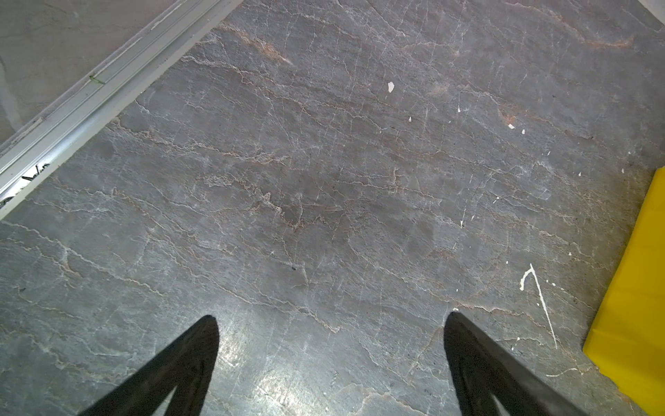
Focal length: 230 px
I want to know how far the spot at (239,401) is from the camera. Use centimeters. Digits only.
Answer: 16.1
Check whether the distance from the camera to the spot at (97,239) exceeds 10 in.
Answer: no
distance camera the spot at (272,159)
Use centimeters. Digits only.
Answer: 19.4
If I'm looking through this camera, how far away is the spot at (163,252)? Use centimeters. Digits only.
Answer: 16.9
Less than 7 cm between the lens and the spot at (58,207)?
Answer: no
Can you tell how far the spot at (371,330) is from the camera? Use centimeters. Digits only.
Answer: 18.3
